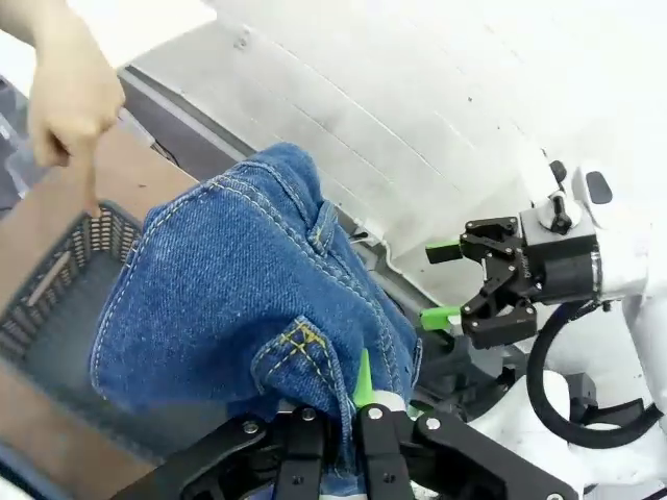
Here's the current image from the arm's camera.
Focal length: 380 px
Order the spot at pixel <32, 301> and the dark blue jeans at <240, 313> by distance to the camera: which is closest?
The dark blue jeans at <240, 313> is in front.
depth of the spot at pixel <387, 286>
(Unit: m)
Its depth is about 1.987m.
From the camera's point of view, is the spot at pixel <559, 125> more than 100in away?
no
